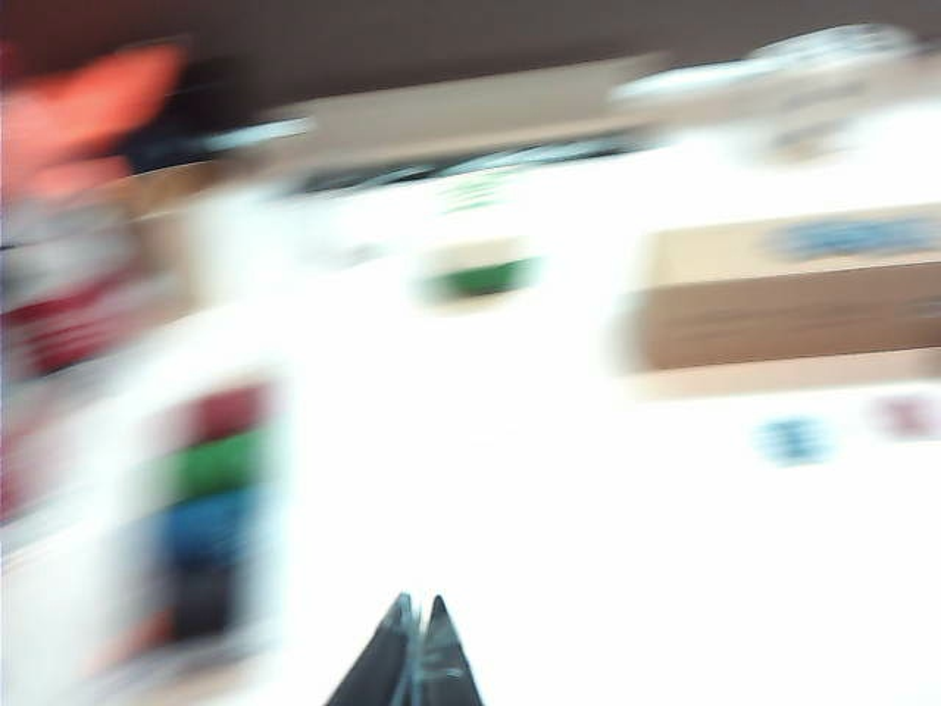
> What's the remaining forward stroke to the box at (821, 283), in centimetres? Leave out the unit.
30.5
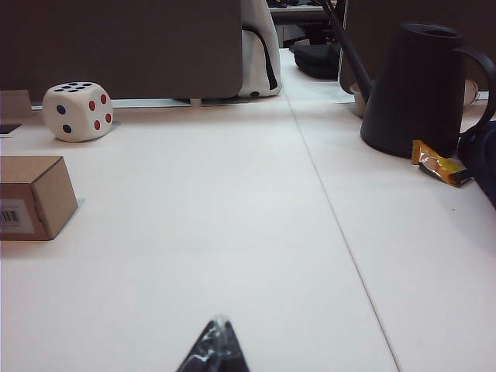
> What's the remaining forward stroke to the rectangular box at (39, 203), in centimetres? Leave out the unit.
21.8
